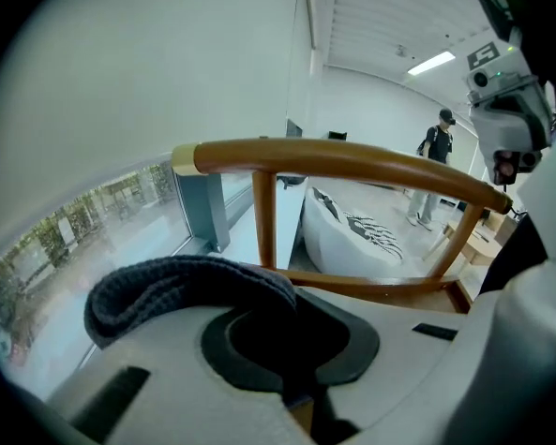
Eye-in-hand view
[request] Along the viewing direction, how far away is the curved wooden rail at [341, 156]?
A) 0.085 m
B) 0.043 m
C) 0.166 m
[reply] A) 0.085 m
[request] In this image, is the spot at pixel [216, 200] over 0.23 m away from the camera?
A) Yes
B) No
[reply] A) Yes
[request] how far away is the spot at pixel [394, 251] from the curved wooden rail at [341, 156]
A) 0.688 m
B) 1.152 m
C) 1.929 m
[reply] B) 1.152 m
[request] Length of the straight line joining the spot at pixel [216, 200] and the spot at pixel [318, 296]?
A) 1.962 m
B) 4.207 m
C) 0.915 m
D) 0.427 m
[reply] D) 0.427 m
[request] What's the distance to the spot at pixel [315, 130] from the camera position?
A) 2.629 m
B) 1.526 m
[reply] A) 2.629 m
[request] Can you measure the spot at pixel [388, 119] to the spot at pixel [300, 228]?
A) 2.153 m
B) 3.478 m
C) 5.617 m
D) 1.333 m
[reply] B) 3.478 m
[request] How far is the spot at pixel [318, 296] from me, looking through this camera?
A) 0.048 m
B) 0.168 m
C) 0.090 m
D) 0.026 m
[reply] C) 0.090 m
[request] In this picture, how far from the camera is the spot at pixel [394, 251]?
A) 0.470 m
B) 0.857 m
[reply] B) 0.857 m
